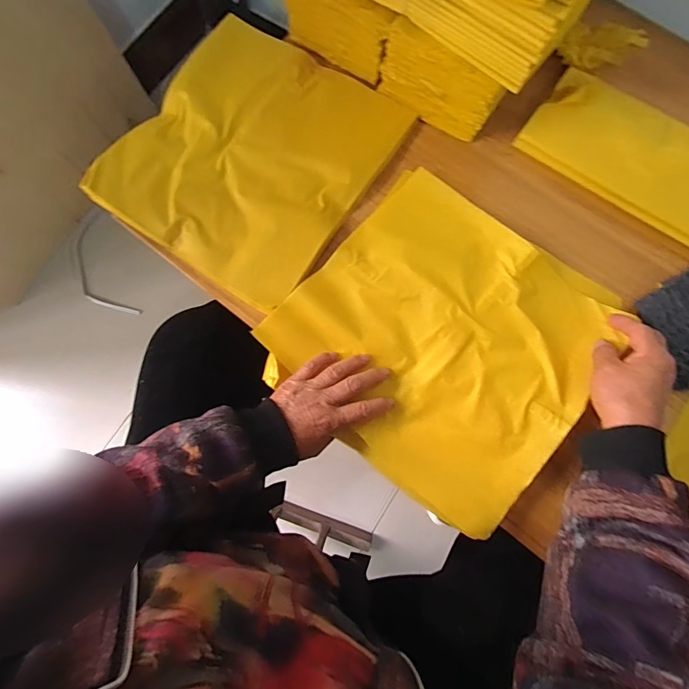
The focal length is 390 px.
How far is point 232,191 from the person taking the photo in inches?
18.91

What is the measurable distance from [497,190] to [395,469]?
0.362m

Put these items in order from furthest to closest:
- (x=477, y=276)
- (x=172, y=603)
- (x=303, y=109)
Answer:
(x=303, y=109) → (x=477, y=276) → (x=172, y=603)

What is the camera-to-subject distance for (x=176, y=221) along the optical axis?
1.527ft

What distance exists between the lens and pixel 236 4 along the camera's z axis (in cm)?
93.1

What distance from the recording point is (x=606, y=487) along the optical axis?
0.327 meters

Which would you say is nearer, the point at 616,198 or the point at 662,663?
the point at 662,663

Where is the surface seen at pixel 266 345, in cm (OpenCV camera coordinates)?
(-8.5, 0.1, 43.4)

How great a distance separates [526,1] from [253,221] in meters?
0.333

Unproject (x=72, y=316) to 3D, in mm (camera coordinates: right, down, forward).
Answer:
(-712, -74, 1034)

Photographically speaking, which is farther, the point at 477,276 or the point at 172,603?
the point at 477,276

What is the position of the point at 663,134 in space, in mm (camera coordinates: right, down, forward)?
(367, -242, 455)

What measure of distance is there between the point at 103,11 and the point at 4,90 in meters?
0.281

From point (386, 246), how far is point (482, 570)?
424 mm

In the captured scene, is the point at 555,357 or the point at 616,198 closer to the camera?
the point at 555,357

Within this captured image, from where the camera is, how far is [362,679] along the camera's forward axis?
10.04 inches

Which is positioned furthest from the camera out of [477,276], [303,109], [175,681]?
[303,109]

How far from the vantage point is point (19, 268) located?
89.7 cm

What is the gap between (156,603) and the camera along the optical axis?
0.798ft

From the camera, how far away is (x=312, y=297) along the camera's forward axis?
0.446m

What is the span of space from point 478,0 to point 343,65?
0.667ft

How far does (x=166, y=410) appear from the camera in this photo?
0.443 metres

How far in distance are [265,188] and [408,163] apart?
0.183 metres
